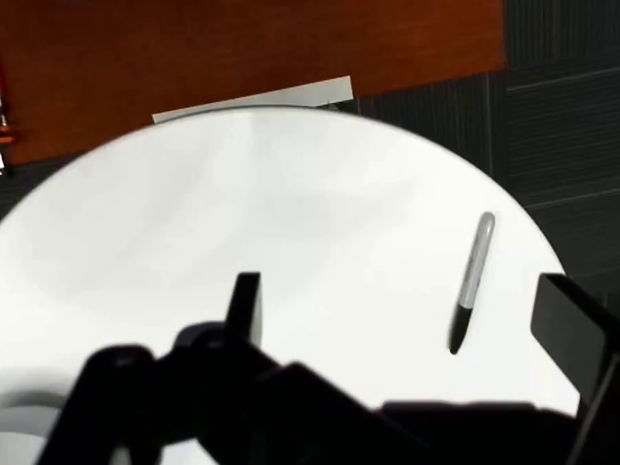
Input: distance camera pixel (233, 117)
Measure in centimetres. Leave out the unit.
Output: 38.2
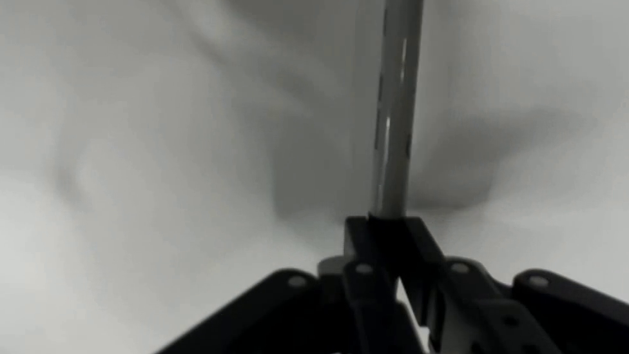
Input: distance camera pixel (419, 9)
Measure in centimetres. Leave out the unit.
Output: 14.9
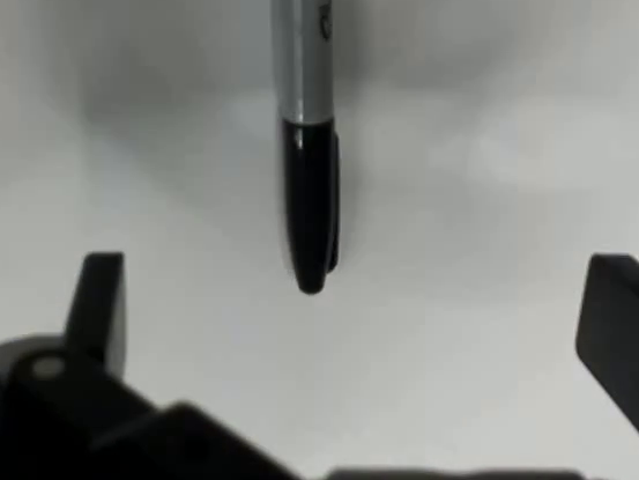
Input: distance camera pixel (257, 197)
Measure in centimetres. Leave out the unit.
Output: 22.2
